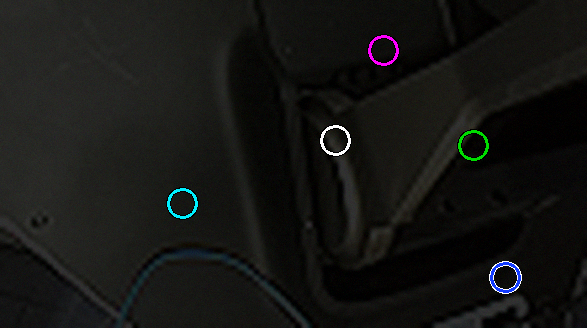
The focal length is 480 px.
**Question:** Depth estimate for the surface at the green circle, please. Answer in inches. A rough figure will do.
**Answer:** 10 inches

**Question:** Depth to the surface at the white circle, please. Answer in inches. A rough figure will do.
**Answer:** 12 inches

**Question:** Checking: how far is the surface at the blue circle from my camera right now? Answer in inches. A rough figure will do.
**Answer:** 17 inches

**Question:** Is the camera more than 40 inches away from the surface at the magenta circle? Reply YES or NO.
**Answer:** NO

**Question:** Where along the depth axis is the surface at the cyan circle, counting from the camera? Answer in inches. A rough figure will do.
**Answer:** 13 inches

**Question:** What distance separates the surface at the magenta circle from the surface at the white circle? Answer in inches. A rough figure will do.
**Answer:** 6 inches

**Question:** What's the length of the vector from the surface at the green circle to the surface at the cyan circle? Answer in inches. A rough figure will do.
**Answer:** 8 inches

